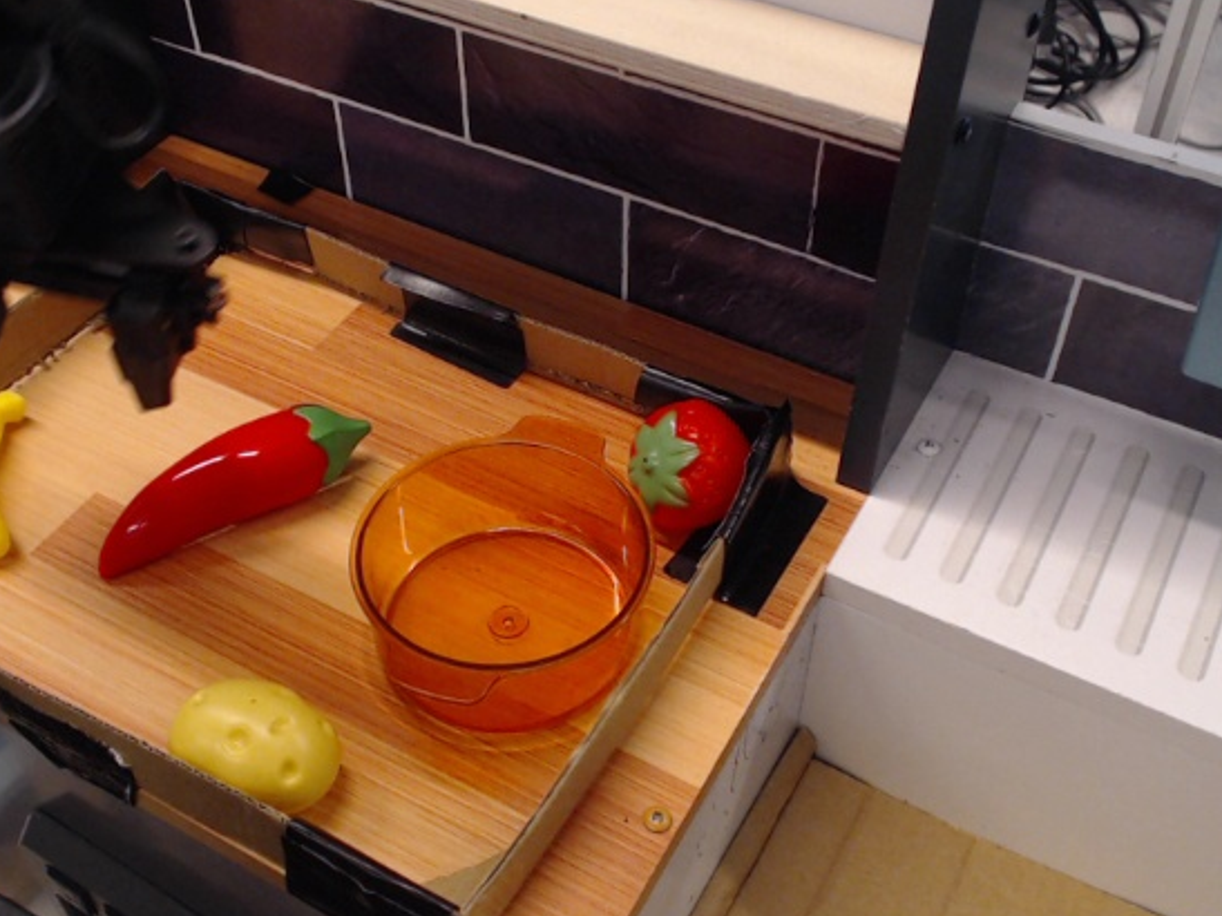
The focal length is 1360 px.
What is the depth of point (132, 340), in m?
0.364
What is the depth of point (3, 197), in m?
0.325
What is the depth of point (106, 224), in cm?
34.9
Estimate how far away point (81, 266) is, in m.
0.363
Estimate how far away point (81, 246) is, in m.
0.345
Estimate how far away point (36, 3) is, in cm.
30.0
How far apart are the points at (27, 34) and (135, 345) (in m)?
0.093
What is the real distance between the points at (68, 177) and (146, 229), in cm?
2.3
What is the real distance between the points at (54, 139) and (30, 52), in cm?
3.8
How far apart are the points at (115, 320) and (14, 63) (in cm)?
7.2
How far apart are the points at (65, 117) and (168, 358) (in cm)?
6.9
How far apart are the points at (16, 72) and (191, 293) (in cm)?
7.2
